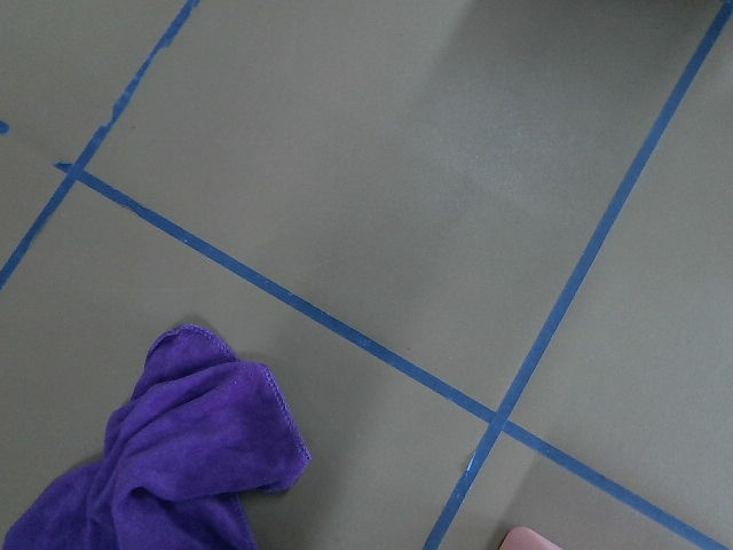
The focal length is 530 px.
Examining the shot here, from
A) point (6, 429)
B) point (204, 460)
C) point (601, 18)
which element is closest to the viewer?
point (204, 460)

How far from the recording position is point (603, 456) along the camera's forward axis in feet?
1.33

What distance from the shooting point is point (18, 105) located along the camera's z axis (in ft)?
1.49

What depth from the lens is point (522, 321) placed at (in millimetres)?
420

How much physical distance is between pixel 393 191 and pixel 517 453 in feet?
0.74

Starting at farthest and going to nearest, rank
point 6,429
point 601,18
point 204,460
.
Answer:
point 601,18
point 6,429
point 204,460

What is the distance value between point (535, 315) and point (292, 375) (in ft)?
0.65

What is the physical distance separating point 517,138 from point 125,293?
346 millimetres

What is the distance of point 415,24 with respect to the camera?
457 millimetres

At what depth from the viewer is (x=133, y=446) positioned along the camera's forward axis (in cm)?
38.4

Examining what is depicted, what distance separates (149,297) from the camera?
0.43 meters

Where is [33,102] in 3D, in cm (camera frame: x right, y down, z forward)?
(-28.7, -14.7, 45.3)

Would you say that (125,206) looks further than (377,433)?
Yes

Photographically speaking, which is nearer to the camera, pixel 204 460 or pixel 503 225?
pixel 204 460

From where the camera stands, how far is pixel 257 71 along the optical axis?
45.4 cm

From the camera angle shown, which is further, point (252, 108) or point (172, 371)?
point (252, 108)

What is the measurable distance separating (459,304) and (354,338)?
0.09m

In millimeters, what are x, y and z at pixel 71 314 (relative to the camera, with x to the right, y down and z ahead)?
(-239, 33, 428)

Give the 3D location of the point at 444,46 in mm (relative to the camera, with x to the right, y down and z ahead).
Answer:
(66, -194, 454)

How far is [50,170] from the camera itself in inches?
17.49

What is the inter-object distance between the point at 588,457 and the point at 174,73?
460 millimetres

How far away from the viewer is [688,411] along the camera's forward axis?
0.41 m

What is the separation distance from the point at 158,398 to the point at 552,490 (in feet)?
1.00
